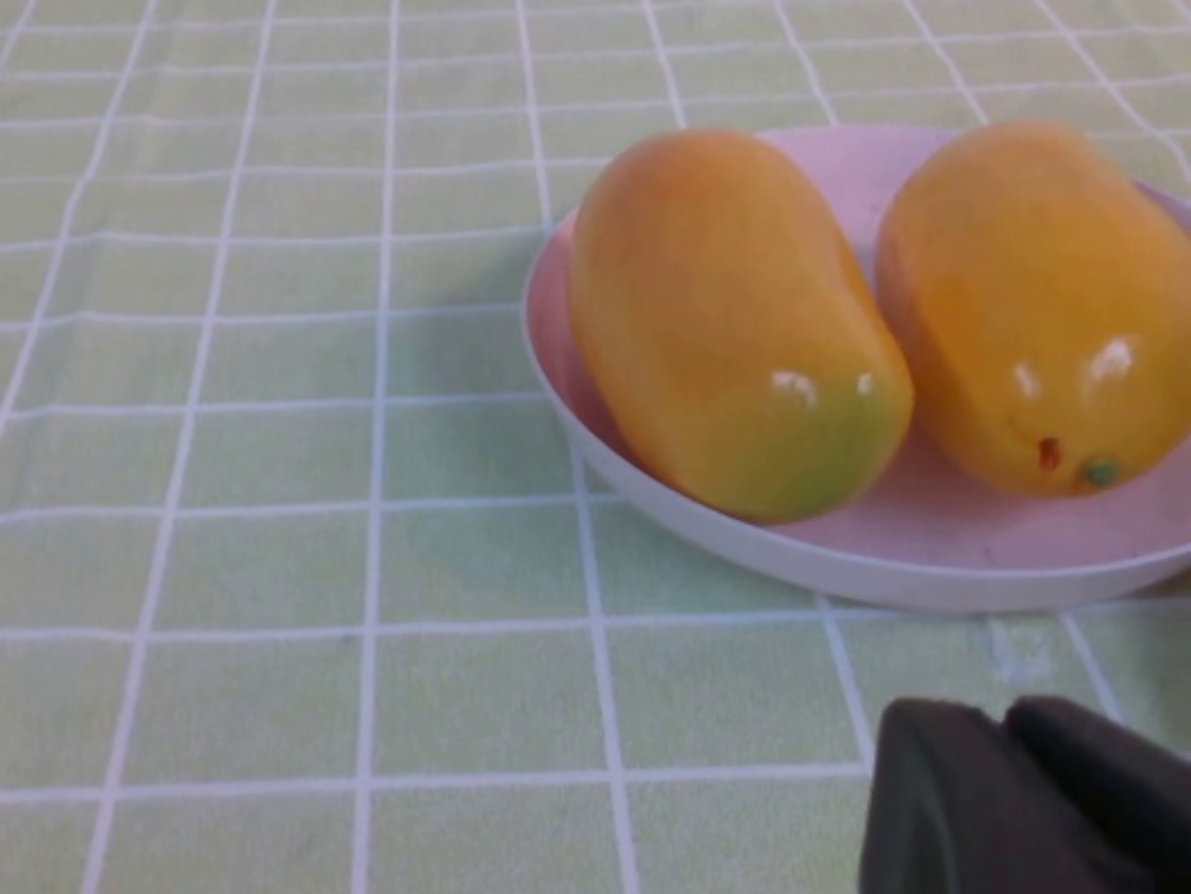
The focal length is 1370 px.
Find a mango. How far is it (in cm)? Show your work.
Position in the image: (738, 350)
Opposite edges: (600, 393), (859, 264)
Apparent span = sqrt((859 - 600)^2 + (393 - 264)^2) = 289 px
Real span: about 6.0 cm
Distance from the camera = focal length * real span / apparent span = 1370 * 6.0 / 289 = 28.4 cm
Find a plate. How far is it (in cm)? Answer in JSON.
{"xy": [929, 539], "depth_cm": 30.1}
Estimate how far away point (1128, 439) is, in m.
0.269
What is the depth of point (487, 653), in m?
0.285
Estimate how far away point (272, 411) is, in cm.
35.0
